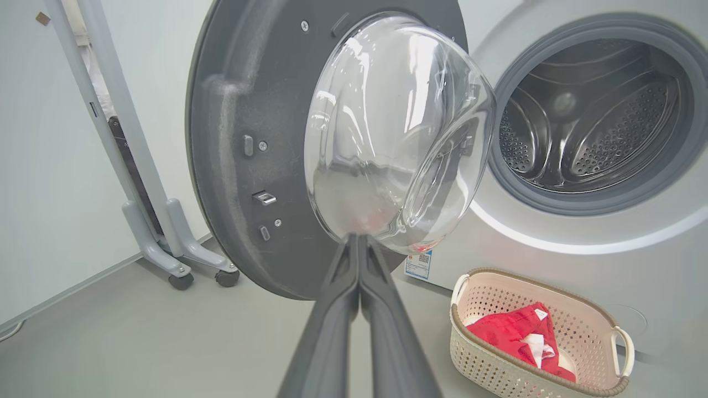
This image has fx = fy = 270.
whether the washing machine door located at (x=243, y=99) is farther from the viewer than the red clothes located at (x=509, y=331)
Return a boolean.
False

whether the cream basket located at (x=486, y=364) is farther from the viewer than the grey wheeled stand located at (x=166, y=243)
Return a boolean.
False

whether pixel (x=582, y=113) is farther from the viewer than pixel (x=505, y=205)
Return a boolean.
True

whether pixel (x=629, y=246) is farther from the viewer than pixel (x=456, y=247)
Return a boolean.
False

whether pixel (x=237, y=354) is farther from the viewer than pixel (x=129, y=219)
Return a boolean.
False

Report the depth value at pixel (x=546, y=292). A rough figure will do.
Roughly 0.57 m.

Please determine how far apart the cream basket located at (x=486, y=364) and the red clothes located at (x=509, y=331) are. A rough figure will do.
Looks like 0.12 m.

